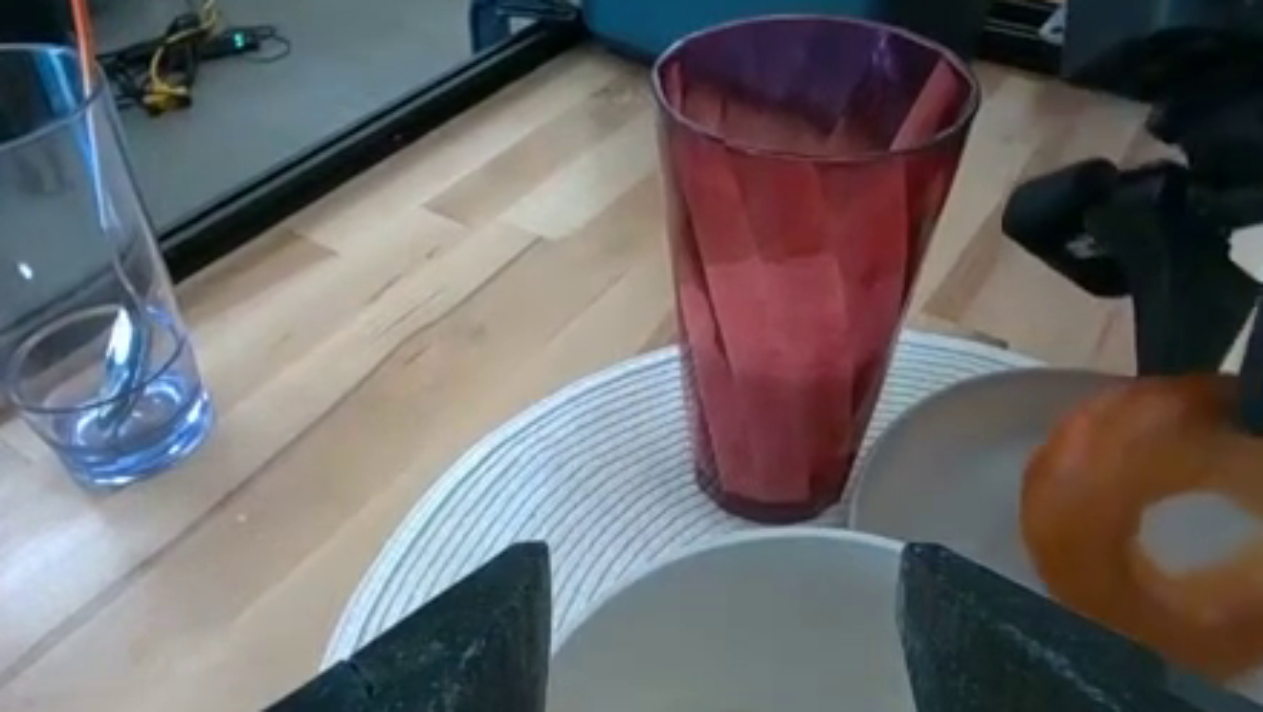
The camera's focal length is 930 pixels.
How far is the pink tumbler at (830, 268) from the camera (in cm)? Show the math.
Real span ≈ 15.7 cm
Edge pixels: (810, 17), (848, 477)
Apparent span = √((848 - 810)² + (477 - 17)²) = 462 px
Distance from the camera = focal length · real span / apparent span = 930 · 15.7 / 462 = 31.6 cm
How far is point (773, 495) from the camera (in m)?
0.33
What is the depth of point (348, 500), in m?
0.36
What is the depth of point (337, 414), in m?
0.40
